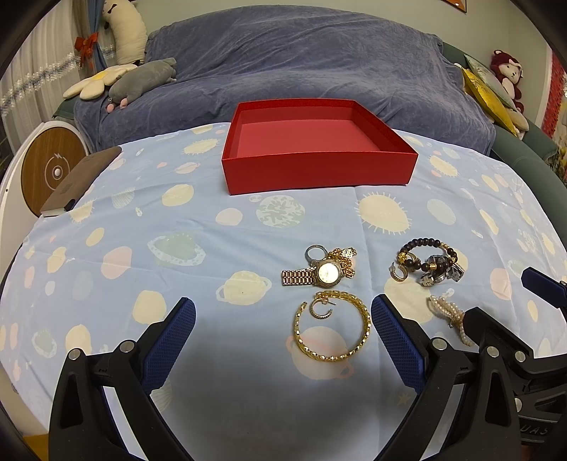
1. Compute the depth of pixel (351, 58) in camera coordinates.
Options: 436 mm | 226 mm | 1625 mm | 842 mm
842 mm
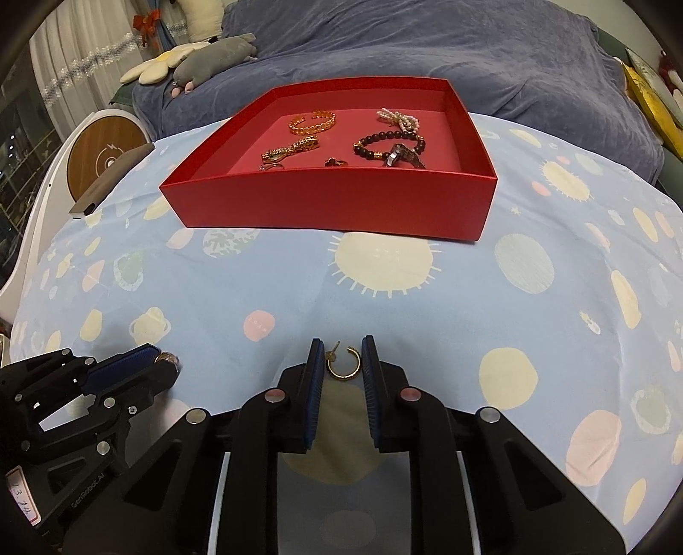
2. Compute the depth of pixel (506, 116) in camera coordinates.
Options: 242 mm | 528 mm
528 mm
